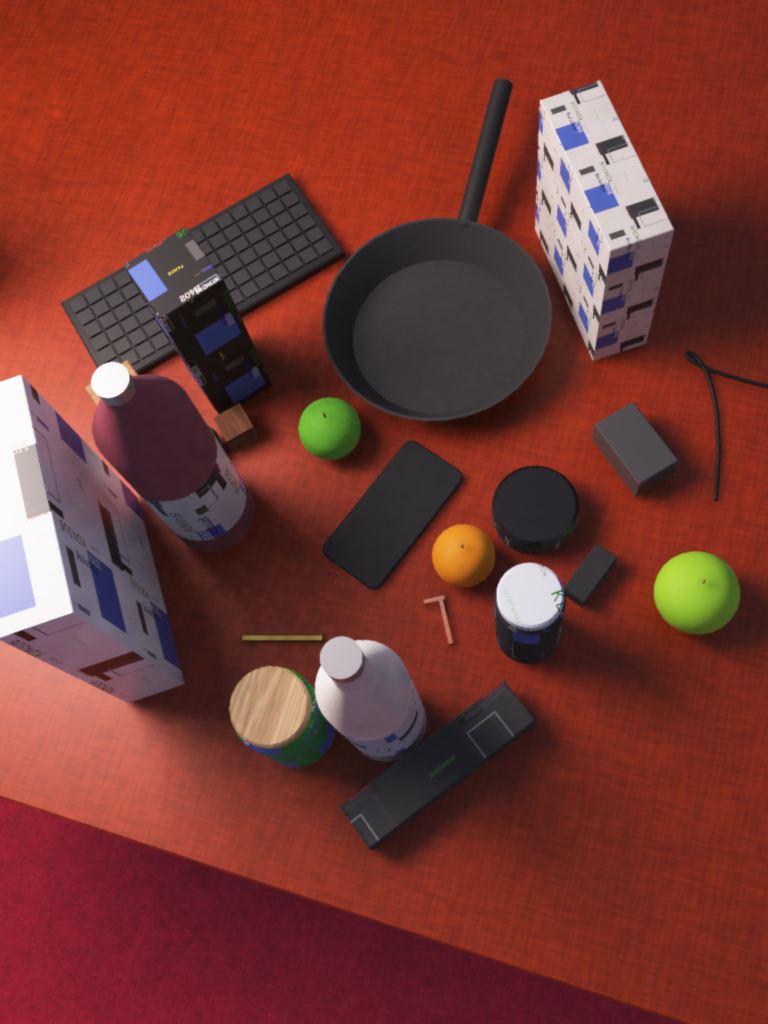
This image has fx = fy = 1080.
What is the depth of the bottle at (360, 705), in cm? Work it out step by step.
True span ≈ 7.3 cm
Edges: (337, 729), (403, 663)
Span in the image = √((403 - 337)² + (729 - 663)²) = 93 px
Distance = focal length · true span / span in the image = 1080 · 7.3 / 93 = 84.8 cm
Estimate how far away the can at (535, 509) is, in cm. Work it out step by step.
True span ≈ 8.8 cm
Edges: (535, 466), (535, 554)
Span in the image = 554 - 466 = 88 px
Distance = focal length · true span / span in the image = 1080 · 8.8 / 88 = 108.0 cm
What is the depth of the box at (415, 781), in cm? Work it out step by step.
True span ≈ 18.8 cm
Edges: (355, 828), (520, 702)
Span in the image = √((520 - 355)² + (828 - 702)²) = 208 px
Distance = focal length · true span / span in the image = 1080 · 18.8 / 208 = 97.6 cm
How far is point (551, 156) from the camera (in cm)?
102.7
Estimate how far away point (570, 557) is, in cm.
106.8
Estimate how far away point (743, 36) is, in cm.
125.2
